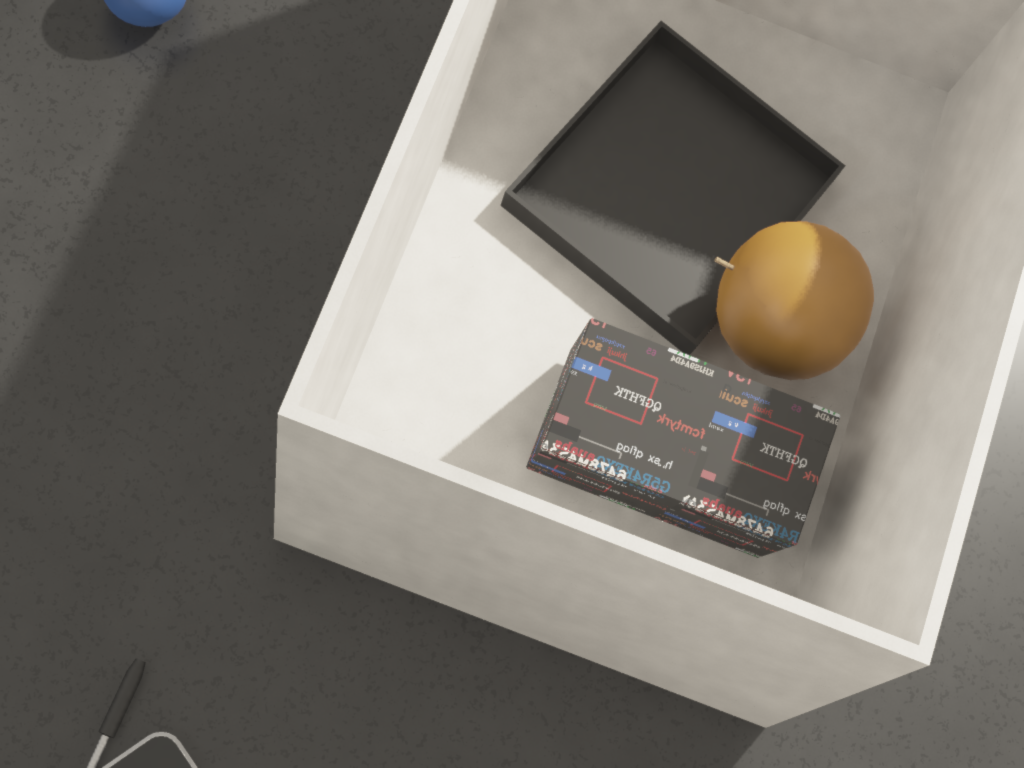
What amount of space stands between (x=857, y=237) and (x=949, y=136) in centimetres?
7.2

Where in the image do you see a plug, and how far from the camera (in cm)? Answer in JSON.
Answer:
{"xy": [118, 708], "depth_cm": 80.3}

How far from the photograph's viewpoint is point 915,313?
848 millimetres

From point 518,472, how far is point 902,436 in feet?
0.641

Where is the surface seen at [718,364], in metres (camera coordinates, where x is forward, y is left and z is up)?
(0.901, -0.108, 0.010)

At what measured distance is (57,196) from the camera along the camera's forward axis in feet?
2.891

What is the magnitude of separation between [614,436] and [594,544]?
0.511 feet

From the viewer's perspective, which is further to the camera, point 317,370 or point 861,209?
point 861,209

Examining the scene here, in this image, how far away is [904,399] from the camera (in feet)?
2.640

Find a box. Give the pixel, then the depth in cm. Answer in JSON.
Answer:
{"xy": [683, 441], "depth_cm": 80.3}

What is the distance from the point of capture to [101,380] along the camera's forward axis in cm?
85.6

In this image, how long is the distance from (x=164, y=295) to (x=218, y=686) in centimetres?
20.0

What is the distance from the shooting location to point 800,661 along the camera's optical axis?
2.313 feet

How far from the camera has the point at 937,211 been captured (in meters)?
0.885

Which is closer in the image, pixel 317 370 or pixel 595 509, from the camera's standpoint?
pixel 317 370

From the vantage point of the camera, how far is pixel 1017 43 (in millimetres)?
853

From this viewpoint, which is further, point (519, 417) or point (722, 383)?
point (519, 417)

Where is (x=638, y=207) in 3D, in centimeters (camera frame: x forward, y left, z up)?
(91.8, -6.7, 9.4)

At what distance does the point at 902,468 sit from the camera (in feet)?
2.500
